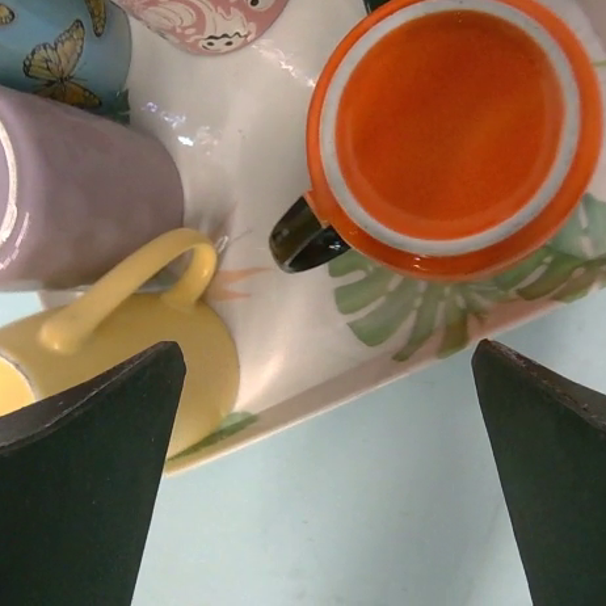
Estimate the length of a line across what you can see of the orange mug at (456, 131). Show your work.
Actual size ≈ 7.9 cm
Edges: (306, 123), (601, 139)
Apparent size = sqrt((601 - 306)^2 + (139 - 123)^2) = 295 px
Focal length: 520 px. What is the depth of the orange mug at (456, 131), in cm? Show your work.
Distance from the camera = focal length * actual size / apparent size = 520 * 7.9 / 295 = 13.9 cm
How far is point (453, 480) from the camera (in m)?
0.23
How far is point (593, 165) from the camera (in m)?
0.13
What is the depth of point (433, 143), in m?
0.14
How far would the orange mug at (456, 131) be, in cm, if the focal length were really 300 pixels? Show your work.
Distance from the camera = focal length * actual size / apparent size = 300 * 7.9 / 295 = 8.0 cm
